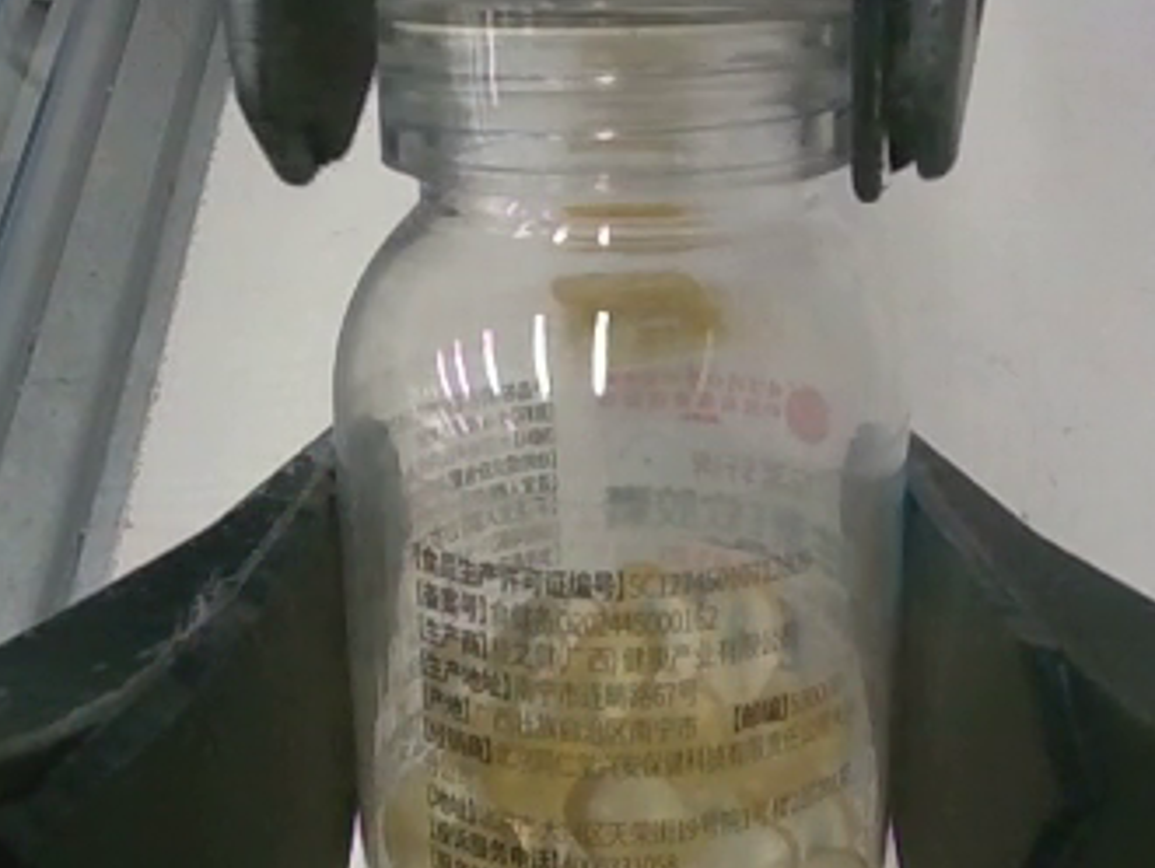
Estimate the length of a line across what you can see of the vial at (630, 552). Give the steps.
True size ≈ 4.7 cm
Opposite edges: (348, 552), (894, 552)
Apparent size = 894 − 348 = 546 px
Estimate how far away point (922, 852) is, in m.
0.117
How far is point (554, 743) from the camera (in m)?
0.106
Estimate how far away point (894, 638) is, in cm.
12.3
